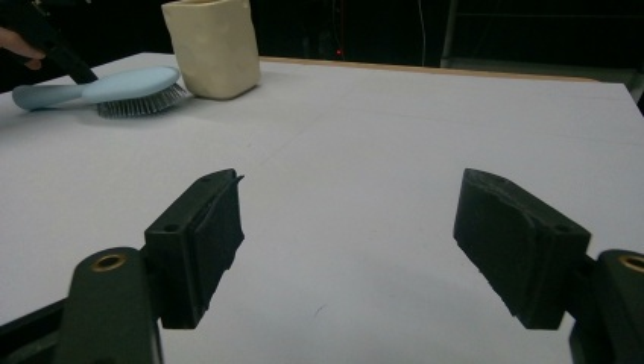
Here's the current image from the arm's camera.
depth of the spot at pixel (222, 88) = 39.3 centimeters.
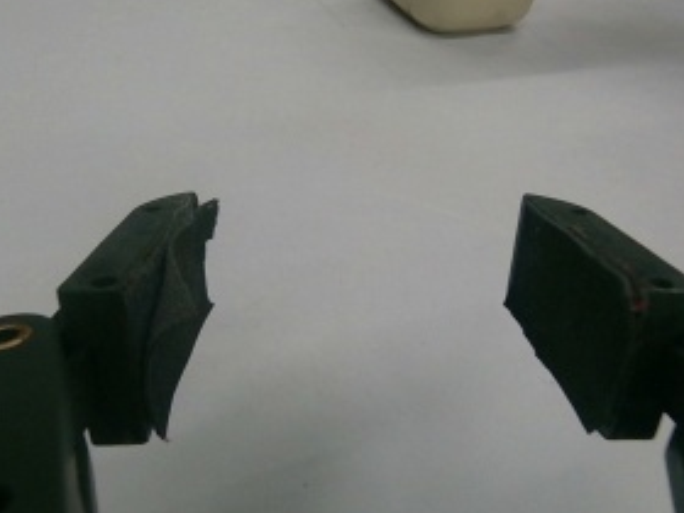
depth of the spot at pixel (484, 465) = 13.5 centimeters.
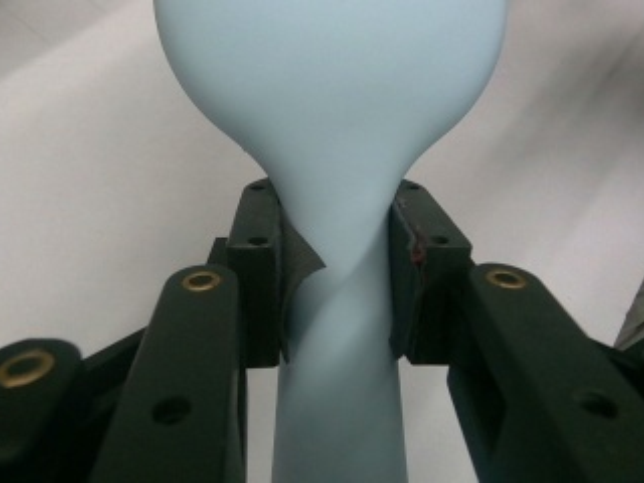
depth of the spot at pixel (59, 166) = 17.4 centimeters.
